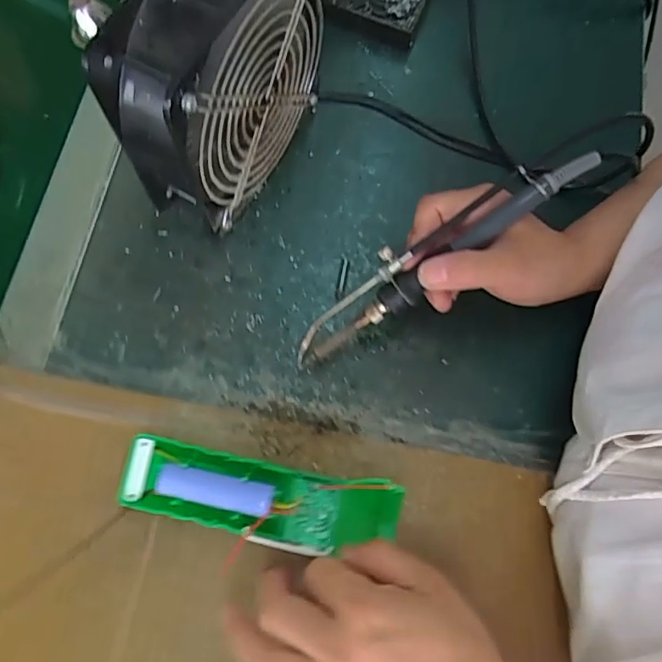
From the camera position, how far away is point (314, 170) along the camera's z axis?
401mm

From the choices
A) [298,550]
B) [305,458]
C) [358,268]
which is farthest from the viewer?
[358,268]

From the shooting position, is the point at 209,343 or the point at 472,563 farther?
the point at 209,343

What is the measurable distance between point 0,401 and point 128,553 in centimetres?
12.4

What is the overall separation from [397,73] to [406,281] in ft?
0.64

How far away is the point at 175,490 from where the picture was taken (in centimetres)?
30.6

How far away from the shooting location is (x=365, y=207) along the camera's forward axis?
0.40 m

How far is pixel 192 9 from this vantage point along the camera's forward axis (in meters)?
0.26

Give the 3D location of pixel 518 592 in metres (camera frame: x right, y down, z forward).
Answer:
(0.108, 0.151, 0.312)

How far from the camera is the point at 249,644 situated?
26.6 cm

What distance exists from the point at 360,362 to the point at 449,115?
0.21 meters

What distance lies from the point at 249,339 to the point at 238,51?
174mm

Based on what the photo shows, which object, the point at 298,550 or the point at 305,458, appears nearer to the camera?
the point at 298,550

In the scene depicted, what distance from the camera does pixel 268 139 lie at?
1.193ft

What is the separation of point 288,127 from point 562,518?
305 millimetres

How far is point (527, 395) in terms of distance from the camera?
356mm

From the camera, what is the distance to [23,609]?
308mm

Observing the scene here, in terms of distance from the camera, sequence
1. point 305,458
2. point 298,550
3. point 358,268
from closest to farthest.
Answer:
point 298,550
point 305,458
point 358,268

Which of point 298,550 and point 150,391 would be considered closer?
point 298,550

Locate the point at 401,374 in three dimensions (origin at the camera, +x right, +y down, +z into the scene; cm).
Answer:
(4.8, 2.9, 36.5)

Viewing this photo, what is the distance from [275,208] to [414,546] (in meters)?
0.24

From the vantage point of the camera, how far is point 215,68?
0.26 metres

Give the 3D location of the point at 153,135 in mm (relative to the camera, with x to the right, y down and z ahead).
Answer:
(-98, -108, 299)
